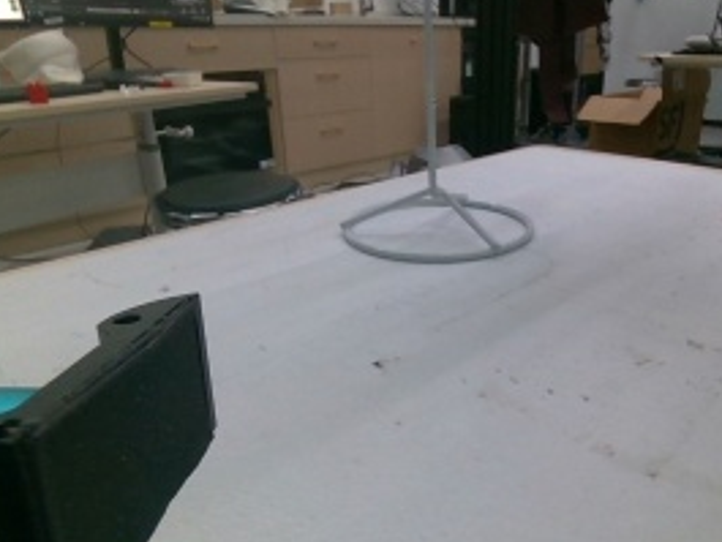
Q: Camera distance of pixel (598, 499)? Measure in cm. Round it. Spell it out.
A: Eighteen centimetres
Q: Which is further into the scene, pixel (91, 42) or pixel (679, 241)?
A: Pixel (91, 42)
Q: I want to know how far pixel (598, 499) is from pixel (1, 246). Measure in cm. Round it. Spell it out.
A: Two hundred seventy-four centimetres
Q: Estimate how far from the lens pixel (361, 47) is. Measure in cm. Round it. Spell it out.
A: Two hundred ninety-nine centimetres
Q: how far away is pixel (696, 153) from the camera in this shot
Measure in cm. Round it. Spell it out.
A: Two hundred twenty-three centimetres
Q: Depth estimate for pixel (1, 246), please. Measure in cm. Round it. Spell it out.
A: Two hundred forty-nine centimetres
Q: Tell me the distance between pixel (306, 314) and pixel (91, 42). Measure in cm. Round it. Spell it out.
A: Two hundred eight centimetres
